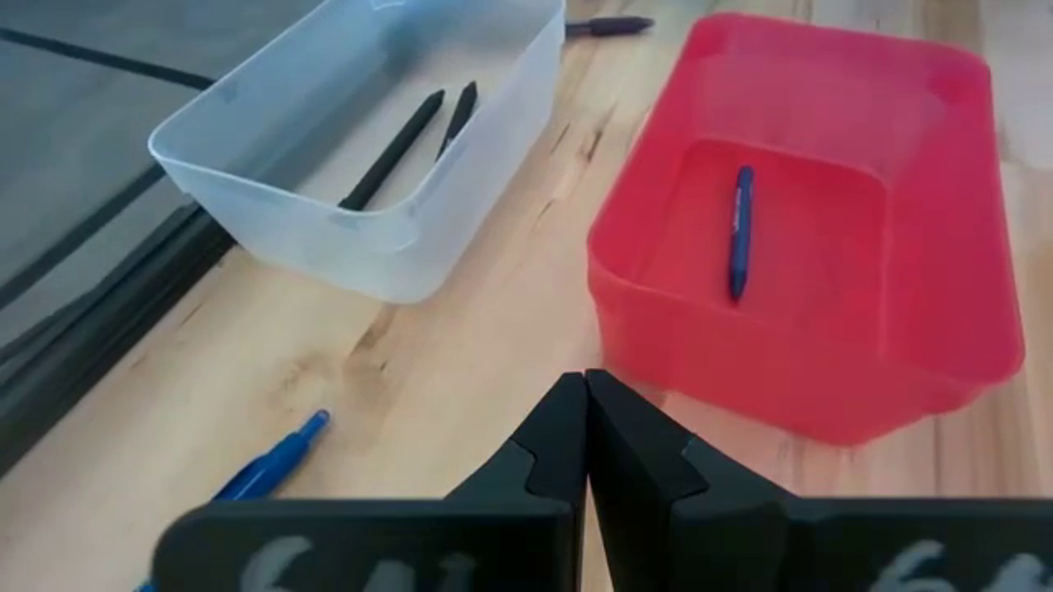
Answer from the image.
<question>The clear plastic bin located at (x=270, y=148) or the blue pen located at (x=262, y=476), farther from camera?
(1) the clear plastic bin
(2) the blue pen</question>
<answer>(1) the clear plastic bin</answer>
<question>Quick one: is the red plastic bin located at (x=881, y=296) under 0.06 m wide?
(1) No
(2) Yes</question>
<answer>(1) No</answer>
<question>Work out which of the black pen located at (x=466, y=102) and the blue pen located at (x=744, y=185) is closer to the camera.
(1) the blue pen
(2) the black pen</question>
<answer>(1) the blue pen</answer>
